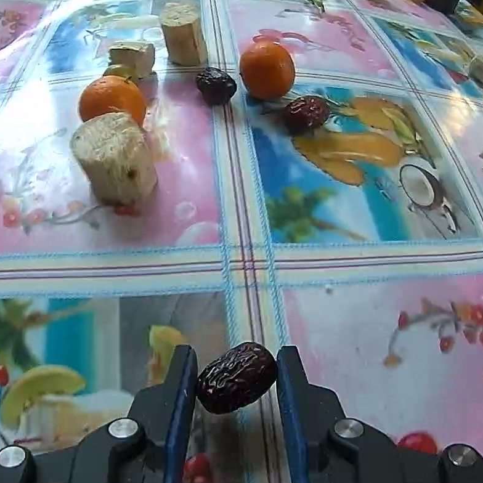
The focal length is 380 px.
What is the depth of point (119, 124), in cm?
16.1
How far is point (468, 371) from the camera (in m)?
0.149
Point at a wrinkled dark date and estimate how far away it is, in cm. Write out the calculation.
Location: (235, 379)
Opposite edges: (221, 355), (251, 402)
Apparent size = √((251 − 221)² + (402 − 355)²) = 56 px
Actual size ≈ 1.8 cm
Depth = focal length × actual size ÷ apparent size = 380 × 1.8 ÷ 56 = 12.2 cm
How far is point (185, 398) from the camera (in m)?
0.093
